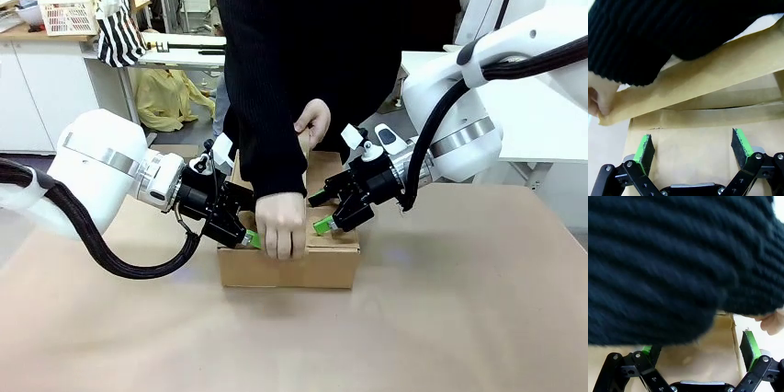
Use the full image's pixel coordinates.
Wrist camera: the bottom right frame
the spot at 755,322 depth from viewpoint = 303 millimeters
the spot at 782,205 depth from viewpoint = 409 millimeters
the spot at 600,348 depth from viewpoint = 235 millimeters
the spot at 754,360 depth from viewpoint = 101 millimeters
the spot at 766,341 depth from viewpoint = 277 millimeters
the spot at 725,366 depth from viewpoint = 222 millimeters
